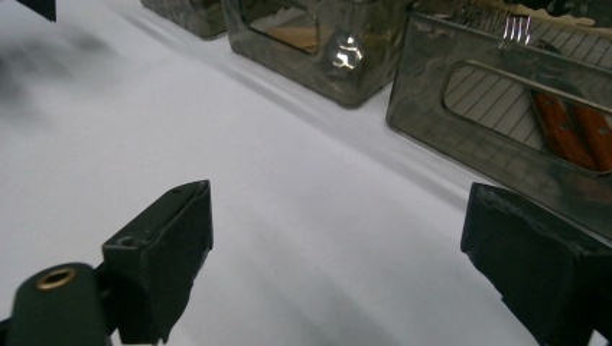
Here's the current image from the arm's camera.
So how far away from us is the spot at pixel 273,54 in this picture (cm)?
From where the picture was taken, the spot at pixel 273,54 is about 25.2 cm away.
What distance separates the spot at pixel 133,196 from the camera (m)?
The spot at pixel 133,196 has a depth from the camera of 0.184 m.
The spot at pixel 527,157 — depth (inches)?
The distance from the camera to the spot at pixel 527,157 is 6.4 in.
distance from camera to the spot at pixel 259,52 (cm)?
Relative to the camera, the spot at pixel 259,52 sits at a depth of 26.5 cm.
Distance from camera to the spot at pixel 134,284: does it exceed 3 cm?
yes
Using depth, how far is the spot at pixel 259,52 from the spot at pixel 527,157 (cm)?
The distance from the spot at pixel 259,52 to the spot at pixel 527,157 is 20.8 cm.
